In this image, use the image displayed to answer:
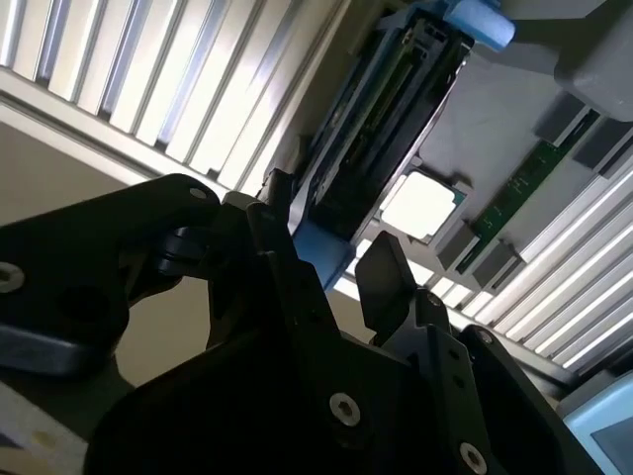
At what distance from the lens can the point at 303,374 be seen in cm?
6.8

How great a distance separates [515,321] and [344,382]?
0.34m

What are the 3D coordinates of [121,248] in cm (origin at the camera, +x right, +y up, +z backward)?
(-3.9, -0.3, -7.9)

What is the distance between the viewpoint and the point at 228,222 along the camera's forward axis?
0.362 feet

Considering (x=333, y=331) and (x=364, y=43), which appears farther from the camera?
(x=364, y=43)

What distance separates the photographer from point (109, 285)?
0.226ft

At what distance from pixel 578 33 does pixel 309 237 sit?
0.346ft

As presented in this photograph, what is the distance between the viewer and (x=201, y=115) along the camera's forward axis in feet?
0.87

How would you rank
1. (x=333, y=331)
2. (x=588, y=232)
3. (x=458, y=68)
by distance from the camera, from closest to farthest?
(x=333, y=331) → (x=458, y=68) → (x=588, y=232)

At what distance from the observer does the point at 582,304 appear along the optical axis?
0.34m

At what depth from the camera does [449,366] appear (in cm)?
8.8

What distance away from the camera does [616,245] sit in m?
0.31

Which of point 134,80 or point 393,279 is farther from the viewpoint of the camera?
point 134,80

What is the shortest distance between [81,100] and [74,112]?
1.0cm

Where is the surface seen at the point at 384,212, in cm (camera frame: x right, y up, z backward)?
(4.9, 1.7, -27.8)

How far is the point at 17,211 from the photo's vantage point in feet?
1.01

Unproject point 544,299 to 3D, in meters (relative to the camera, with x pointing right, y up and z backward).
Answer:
(0.202, -0.056, -0.341)

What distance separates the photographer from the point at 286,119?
0.26 meters

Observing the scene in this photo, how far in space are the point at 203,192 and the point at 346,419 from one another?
0.235ft

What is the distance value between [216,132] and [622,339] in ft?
1.34

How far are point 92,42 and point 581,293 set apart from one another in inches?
16.54

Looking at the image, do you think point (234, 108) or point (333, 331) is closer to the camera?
point (333, 331)

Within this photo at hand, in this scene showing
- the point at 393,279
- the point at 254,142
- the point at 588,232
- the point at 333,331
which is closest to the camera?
the point at 333,331
